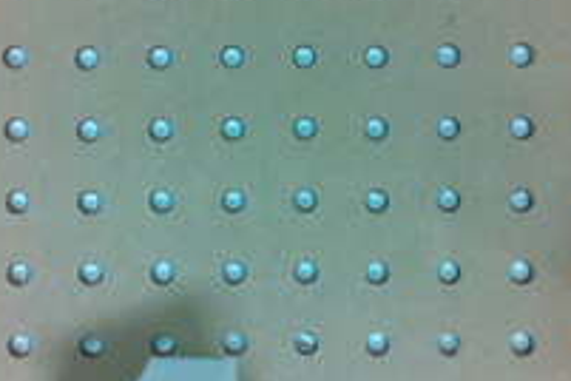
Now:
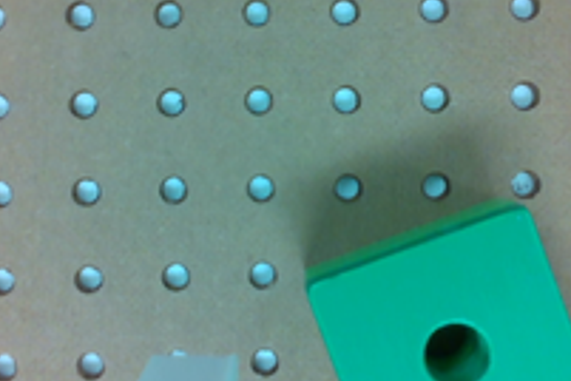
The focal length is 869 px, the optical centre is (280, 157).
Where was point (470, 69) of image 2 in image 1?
[190, 251]
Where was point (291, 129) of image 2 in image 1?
[44, 297]
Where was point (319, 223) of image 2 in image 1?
[67, 374]
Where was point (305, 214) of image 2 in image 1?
[55, 367]
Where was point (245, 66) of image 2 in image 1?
[7, 246]
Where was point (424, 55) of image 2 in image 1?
[153, 239]
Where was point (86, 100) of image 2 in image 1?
out of view
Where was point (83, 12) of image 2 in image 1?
out of view
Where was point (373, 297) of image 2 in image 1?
out of view
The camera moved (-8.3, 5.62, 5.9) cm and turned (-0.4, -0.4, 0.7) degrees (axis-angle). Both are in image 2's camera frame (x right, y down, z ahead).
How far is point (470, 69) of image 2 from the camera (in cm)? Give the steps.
In image 1: (190, 251)
Lens distortion: small
Without the rotation = (190, 251) rotated by (0.4, 0.4, -0.7) degrees = (197, 246)
Parallax in x = 197 - 470 = -273 px
Pixels from centre = 197 - 280 = -83 px
Depth = (focal length · move right - pixels from centre · move ahead) / parallax = (869 · (-8.3) - (-83) · 5.9) / (-273) = (-7212.7 - (-489.7)) / (-273) = -6723 / (-273) = 24.6 cm
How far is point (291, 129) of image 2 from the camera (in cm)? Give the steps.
In image 1: (44, 297)
Lens distortion: small
Without the rotation = (44, 297) rotated by (0.4, 0.4, -0.7) degrees = (52, 293)
Parallax in x = 52 - 291 = -239 px
Pixels from centre = 52 - 280 = -228 px
Depth = (focal length · move right - pixels from centre · move ahead) / parallax = (869 · (-8.3) - (-228) · 5.9) / (-239) = (-7212.7 - (-1345.2)) / (-239) = -5867.5 / (-239) = 24.6 cm
